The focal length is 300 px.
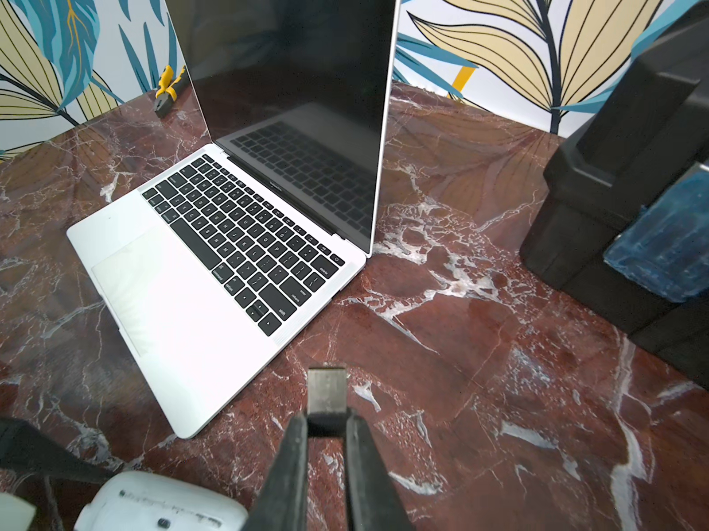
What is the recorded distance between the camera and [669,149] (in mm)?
173

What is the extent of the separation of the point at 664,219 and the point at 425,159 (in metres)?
0.251

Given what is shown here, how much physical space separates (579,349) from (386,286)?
0.160 metres

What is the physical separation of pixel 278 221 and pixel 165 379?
0.595 feet

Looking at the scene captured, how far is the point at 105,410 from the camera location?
0.762 feet

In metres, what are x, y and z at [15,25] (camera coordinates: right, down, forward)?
(-0.538, -0.356, 0.415)

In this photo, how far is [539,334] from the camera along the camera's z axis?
0.267 metres

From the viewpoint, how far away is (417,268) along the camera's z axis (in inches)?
12.03

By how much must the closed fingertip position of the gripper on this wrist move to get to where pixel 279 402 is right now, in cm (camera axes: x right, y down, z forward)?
(-5.2, 5.4, 14.1)

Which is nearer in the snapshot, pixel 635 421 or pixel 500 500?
pixel 500 500

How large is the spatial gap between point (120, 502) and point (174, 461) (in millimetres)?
40

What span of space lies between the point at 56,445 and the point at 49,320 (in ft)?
0.588

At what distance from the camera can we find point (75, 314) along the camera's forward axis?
0.281 meters

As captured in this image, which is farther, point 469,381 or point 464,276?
point 464,276

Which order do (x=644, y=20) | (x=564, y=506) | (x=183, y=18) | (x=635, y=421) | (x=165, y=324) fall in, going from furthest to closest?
(x=644, y=20) > (x=183, y=18) > (x=165, y=324) > (x=635, y=421) > (x=564, y=506)

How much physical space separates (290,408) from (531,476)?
17.2 centimetres

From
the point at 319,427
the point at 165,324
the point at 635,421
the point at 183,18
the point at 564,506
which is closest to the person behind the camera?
the point at 319,427

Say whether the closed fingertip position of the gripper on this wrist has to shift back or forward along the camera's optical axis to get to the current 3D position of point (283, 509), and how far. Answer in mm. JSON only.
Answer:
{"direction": "back", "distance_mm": 38}

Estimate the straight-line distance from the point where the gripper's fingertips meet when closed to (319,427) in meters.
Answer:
0.006

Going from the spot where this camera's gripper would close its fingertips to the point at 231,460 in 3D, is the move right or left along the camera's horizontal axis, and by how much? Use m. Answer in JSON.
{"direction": "left", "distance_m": 0.083}

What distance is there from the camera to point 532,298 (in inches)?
11.27

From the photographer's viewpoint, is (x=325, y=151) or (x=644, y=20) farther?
(x=644, y=20)

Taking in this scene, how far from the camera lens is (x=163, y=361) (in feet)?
0.805

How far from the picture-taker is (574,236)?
0.240 meters

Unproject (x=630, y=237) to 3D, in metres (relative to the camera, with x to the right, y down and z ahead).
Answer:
(0.170, -0.016, 0.204)

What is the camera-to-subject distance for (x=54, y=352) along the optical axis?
0.259 meters

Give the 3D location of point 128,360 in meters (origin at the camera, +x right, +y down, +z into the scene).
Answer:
(-0.208, 0.082, 0.255)
